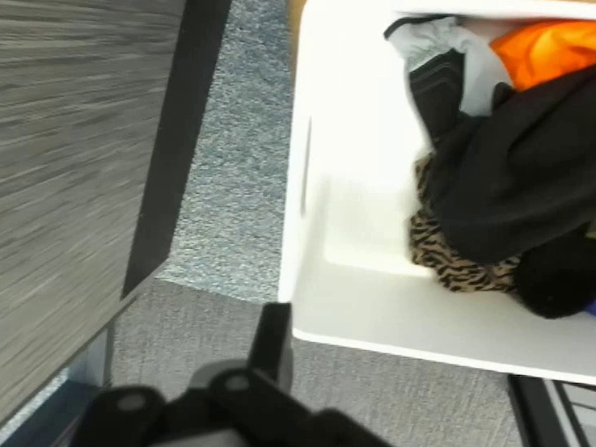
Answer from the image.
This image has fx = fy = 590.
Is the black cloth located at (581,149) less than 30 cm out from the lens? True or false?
False

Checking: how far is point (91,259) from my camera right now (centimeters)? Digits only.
101.2

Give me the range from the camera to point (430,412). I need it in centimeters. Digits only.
157.0

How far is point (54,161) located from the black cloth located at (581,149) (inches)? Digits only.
24.4

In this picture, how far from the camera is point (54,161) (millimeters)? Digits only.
780

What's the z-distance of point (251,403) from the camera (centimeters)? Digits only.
10.8

